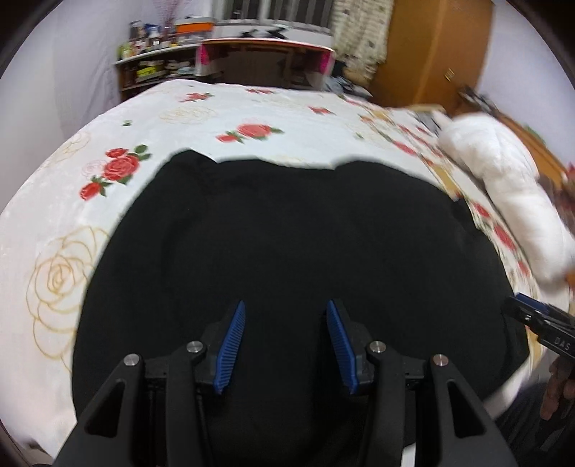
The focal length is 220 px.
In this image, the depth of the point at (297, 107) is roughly 28.1 in.
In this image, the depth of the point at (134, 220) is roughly 6.5 in.
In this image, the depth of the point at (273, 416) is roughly 3.5 in.
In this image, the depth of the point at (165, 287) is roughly 5.3 in.
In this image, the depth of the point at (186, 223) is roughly 6.7 in.
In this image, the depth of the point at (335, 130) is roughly 23.4 in.
